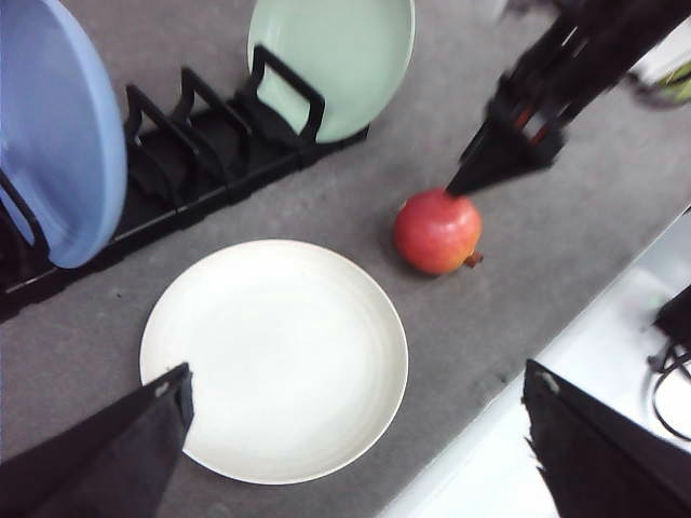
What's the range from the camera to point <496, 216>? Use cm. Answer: 55.6cm
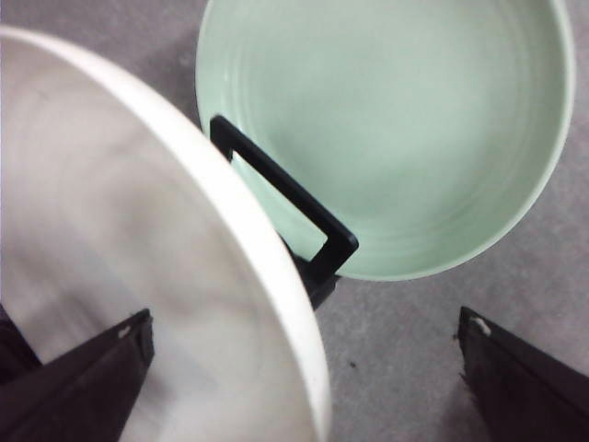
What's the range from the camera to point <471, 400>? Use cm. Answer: 7.9cm
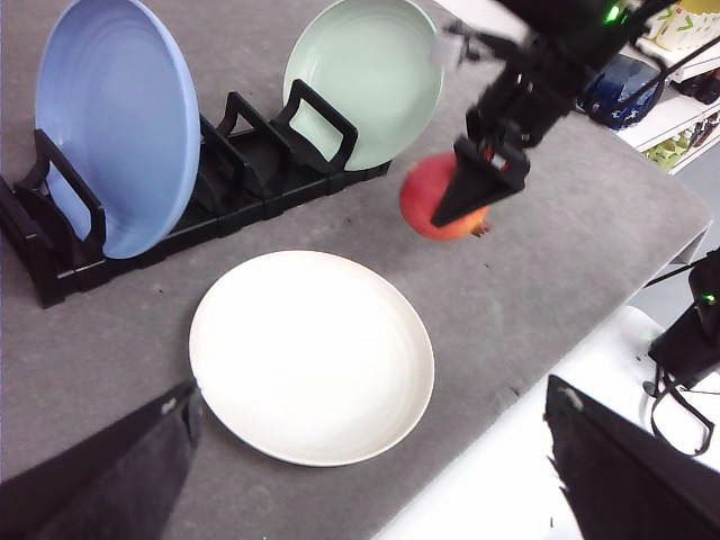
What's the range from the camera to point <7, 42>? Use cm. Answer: 59.1cm
